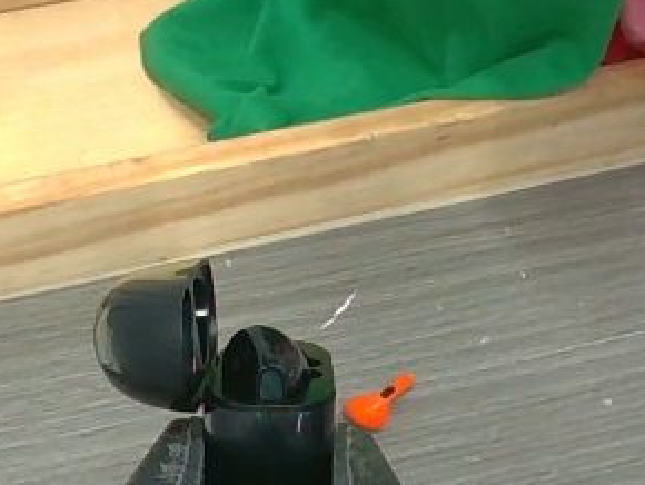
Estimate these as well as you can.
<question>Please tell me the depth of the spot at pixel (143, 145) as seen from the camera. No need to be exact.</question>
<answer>0.44 m.</answer>
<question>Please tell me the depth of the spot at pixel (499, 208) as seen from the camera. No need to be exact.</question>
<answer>0.42 m.</answer>
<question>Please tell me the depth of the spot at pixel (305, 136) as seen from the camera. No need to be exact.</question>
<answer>0.37 m.</answer>
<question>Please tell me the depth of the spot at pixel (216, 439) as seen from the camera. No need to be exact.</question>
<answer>0.12 m.</answer>
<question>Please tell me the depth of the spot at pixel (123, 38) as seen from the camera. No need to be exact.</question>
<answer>0.50 m.</answer>
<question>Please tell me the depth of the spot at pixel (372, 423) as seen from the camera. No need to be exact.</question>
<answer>0.32 m.</answer>
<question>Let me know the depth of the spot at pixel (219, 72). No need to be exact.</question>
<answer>0.45 m.</answer>
